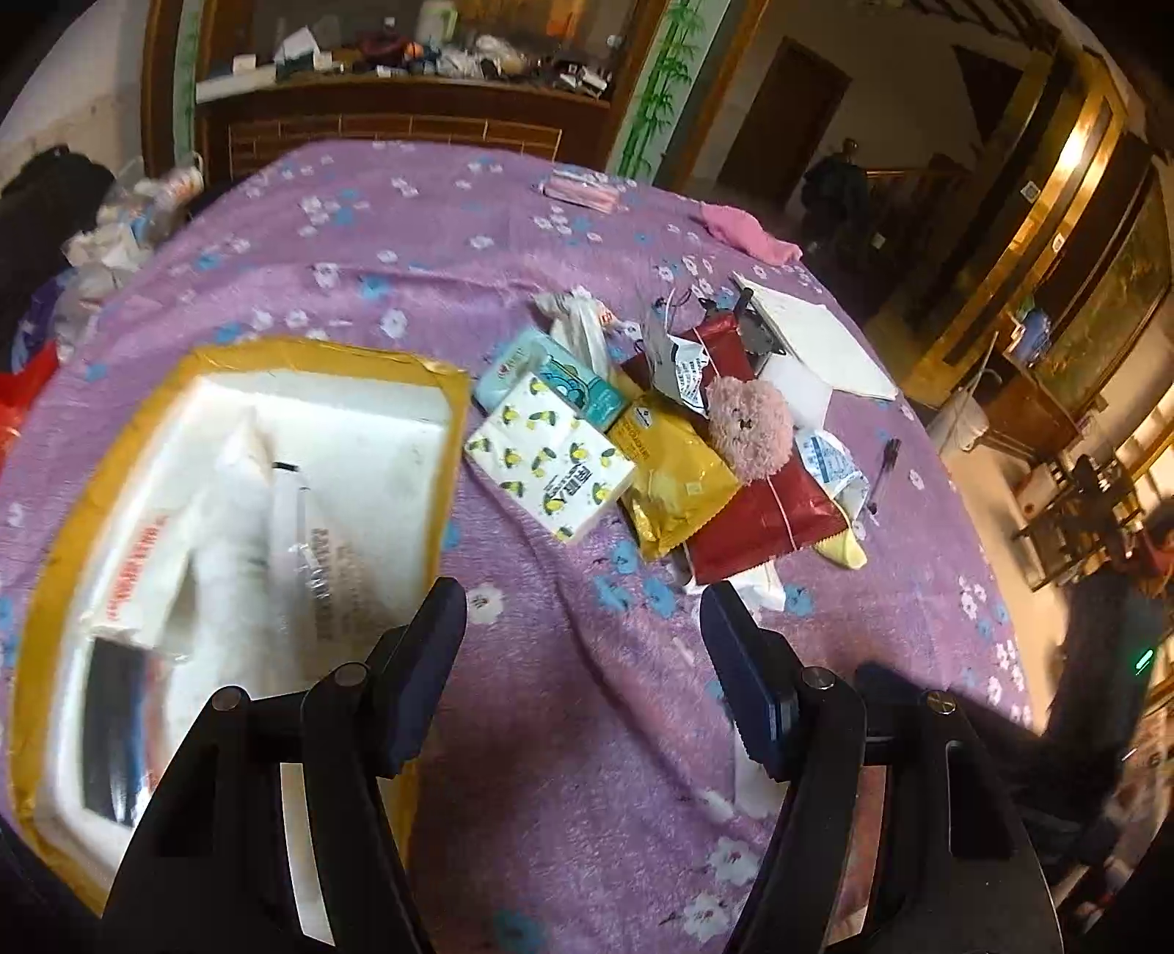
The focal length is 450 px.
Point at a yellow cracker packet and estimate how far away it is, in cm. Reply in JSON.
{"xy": [682, 485], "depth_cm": 21.0}
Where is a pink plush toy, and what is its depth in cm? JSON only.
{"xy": [752, 425], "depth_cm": 20.3}
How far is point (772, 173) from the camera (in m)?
3.44
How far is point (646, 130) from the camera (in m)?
1.06
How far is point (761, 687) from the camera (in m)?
0.07
